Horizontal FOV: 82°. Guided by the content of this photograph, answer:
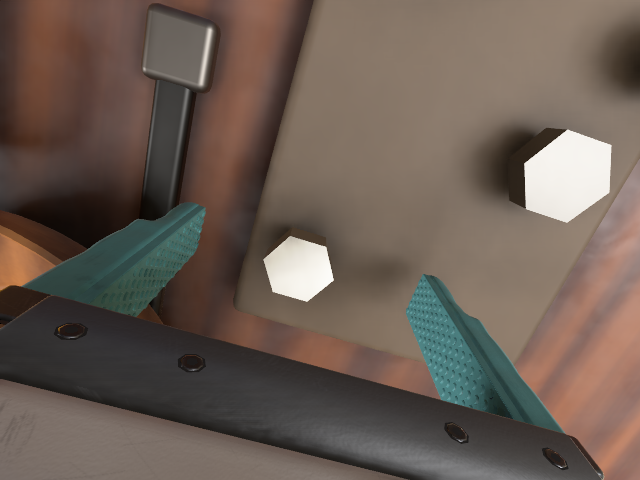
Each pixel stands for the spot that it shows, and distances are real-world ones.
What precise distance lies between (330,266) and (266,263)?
0.103 feet

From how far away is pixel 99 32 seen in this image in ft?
0.63

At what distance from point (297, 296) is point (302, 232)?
0.106 ft

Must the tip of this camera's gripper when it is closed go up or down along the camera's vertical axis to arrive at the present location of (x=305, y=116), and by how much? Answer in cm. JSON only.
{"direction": "up", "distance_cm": 7.1}

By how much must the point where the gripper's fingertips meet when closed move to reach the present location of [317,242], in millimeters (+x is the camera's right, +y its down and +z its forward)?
(4, -10, -6)

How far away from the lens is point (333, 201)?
0.20 metres

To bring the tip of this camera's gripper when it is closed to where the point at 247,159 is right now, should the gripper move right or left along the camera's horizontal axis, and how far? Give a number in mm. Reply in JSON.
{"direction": "left", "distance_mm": 37}

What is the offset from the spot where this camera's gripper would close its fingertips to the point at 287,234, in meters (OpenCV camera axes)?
(-0.011, -0.014, -0.001)

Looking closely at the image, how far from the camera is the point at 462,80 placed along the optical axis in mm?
174

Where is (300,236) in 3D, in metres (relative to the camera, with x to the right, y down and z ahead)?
(-0.009, -0.002, 0.180)

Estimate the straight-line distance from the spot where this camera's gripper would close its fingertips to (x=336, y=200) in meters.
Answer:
0.04

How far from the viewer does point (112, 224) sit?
22.7cm

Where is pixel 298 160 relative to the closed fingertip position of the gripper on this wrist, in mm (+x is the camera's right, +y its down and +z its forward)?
(-6, -51, 2)

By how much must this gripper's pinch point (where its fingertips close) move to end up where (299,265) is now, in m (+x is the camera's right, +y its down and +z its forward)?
(-0.005, 0.001, -0.004)

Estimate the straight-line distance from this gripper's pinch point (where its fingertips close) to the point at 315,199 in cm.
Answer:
3.4

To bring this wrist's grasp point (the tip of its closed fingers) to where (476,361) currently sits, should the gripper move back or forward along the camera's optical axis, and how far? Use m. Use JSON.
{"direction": "back", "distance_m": 0.064}

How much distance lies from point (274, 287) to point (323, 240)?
0.03m

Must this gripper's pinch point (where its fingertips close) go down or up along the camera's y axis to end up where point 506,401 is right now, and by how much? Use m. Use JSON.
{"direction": "down", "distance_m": 0.034}

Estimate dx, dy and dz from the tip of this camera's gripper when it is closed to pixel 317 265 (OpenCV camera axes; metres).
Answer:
(0.004, 0.001, -0.004)

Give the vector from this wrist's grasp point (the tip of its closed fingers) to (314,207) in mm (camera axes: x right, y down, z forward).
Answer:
(2, -28, 11)
